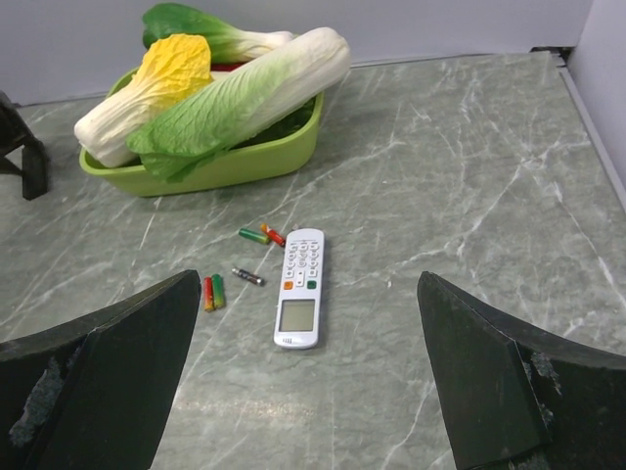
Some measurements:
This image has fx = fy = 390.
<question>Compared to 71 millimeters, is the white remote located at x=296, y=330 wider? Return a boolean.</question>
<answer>False</answer>
